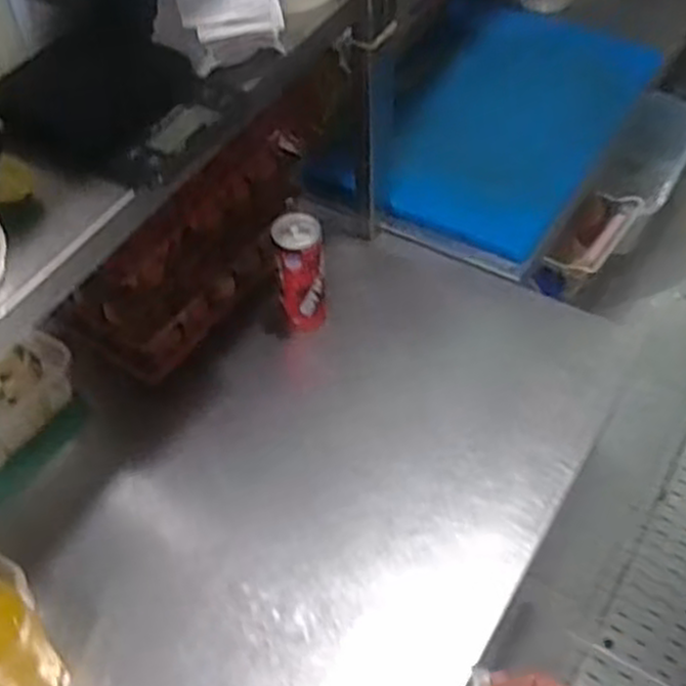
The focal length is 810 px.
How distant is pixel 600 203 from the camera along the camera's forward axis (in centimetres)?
161.8

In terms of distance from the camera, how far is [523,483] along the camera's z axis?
0.839 metres

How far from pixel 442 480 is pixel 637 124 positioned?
1257mm

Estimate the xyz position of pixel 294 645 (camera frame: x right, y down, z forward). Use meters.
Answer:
(-0.046, 0.285, 0.743)

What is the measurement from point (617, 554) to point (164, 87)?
1.283 m

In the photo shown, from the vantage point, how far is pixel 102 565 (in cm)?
81.8

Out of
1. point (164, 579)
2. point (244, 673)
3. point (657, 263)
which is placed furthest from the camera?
point (657, 263)

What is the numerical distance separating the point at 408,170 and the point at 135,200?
0.852 meters

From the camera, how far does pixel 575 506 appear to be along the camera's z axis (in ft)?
5.600

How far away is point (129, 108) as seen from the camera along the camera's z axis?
0.869 m

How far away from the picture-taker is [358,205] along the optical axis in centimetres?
105.6

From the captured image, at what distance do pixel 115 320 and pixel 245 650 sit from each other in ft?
1.225

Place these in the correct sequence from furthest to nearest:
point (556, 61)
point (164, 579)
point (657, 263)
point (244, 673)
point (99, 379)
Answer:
point (657, 263) > point (556, 61) > point (99, 379) > point (164, 579) > point (244, 673)

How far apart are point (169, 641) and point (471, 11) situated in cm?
114.2

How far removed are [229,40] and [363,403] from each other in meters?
0.408

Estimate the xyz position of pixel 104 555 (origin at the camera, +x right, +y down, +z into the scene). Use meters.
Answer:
(-0.251, 0.224, 0.827)

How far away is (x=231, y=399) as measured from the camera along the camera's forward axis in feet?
3.152

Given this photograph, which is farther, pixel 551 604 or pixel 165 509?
pixel 551 604

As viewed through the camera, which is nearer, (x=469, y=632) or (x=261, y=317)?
(x=469, y=632)

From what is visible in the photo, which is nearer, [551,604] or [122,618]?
[122,618]

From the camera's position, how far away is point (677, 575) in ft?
5.246

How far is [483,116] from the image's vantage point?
4.486 feet

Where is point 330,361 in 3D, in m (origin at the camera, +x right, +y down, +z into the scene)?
(-0.016, 0.023, 0.960)
